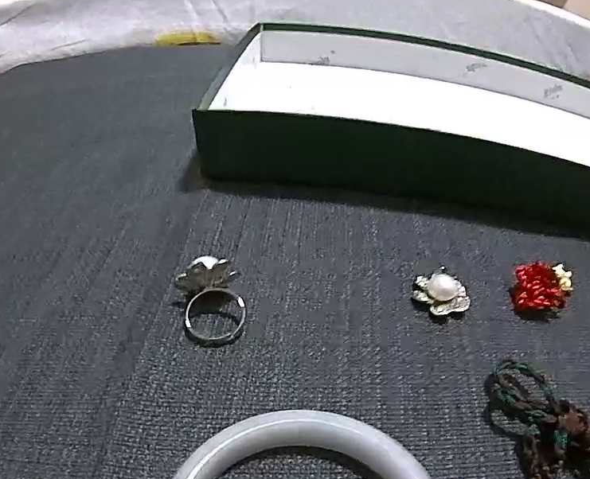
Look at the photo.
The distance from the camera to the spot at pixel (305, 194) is 0.218 m.
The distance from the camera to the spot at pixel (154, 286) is 0.166 m.
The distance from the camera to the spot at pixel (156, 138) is 0.268 m.
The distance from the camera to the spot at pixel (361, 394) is 0.133 m.
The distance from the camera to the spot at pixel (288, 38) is 0.374 m.
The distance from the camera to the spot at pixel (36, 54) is 0.547 m.
